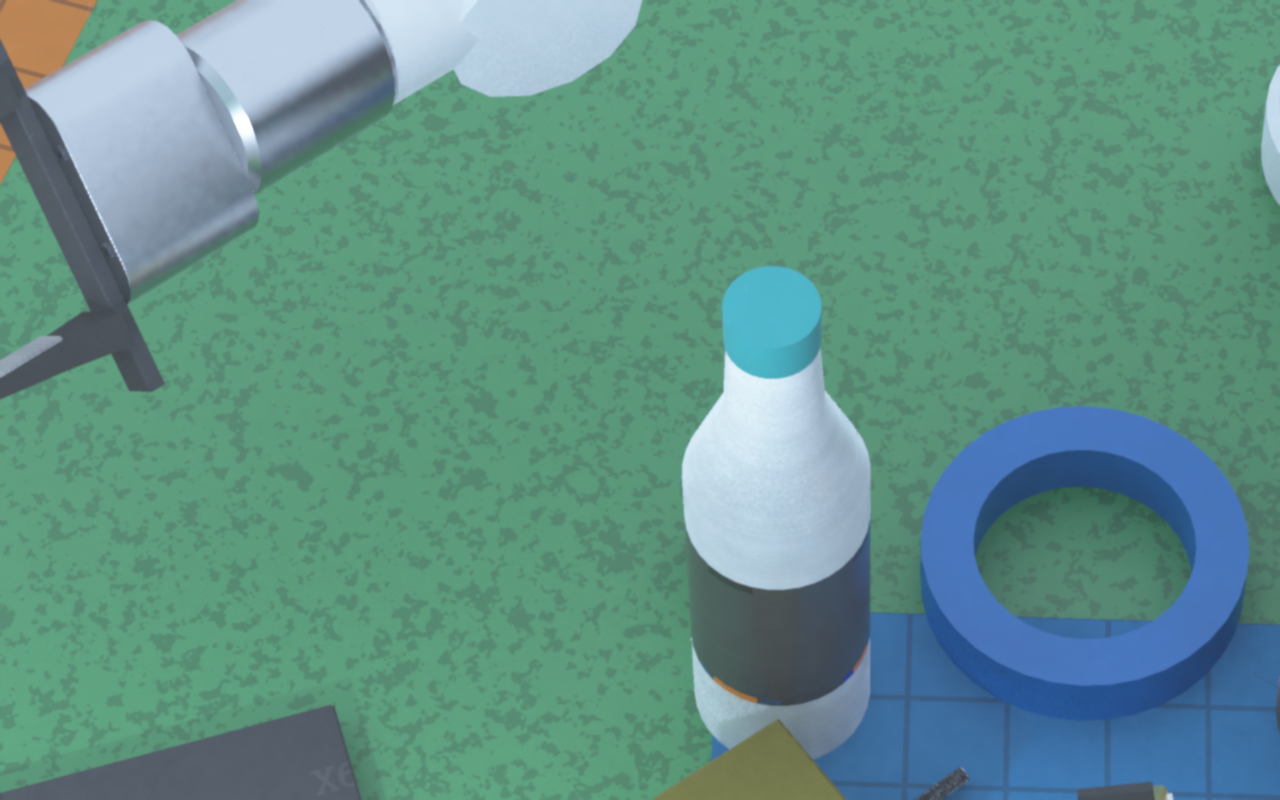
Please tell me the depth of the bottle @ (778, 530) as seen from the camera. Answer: 1.52 m
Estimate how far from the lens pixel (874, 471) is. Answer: 1.70 m
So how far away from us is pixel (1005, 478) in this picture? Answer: 1.67 m
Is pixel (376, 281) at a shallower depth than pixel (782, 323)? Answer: no
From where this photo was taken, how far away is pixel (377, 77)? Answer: 1.54 m
